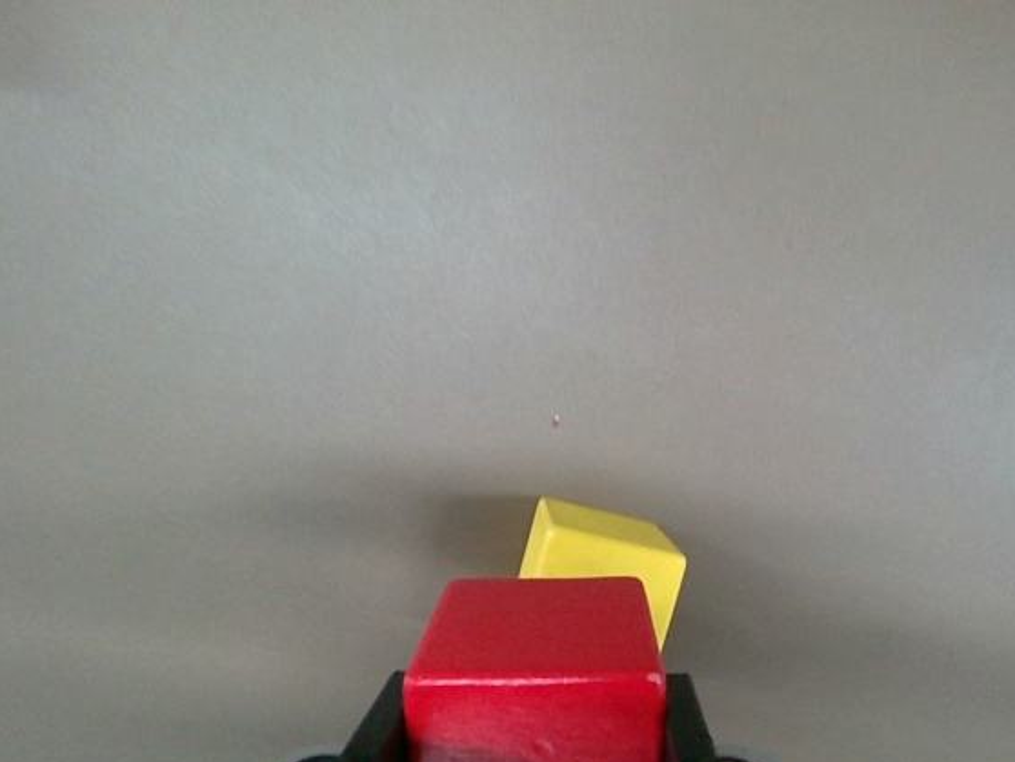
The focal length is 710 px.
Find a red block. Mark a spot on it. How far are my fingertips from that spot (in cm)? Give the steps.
Where the fingertips would meet: at (540, 710), depth ≈ 16.4 cm
Red block: at (535, 726), depth ≈ 13.2 cm
Ahead = object depth - fingertip depth = 13.2 - 16.4 = -3.2 cm
Right of the fingertips ≈ 0.1 cm
Down from the fingertips ≈ -0.9 cm
Total distance = sqrt(ahead^2 + right^2 + down^2) = sqrt((-3.2)^2 + 0.1^2 + (-0.9)^2) = 3.3 cm
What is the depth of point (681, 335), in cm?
27.5
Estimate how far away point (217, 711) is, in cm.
27.3
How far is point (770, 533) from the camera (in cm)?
29.1
